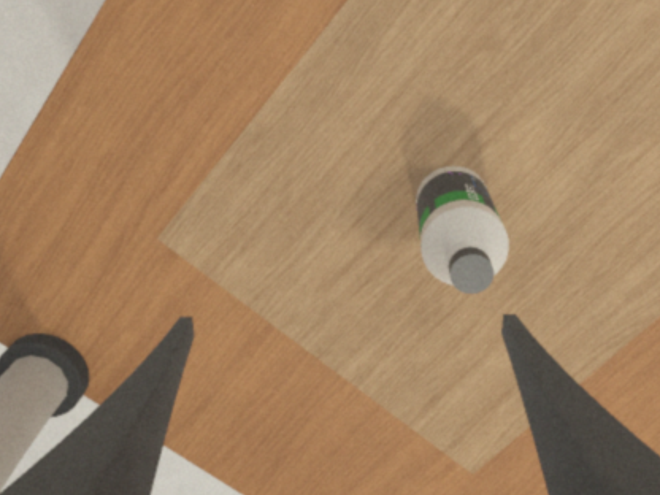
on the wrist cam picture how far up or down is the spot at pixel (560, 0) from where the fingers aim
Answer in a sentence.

That's 3.4 cm up, gripper frame.

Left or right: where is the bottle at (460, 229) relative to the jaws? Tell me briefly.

Right for the bottle at (460, 229).

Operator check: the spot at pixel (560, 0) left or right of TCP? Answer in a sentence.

I'm going with right.

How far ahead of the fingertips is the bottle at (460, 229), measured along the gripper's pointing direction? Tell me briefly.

27.7 cm along the approach axis.

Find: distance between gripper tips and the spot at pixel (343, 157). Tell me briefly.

roughly 41.7 cm

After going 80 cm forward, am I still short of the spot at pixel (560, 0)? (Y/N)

N

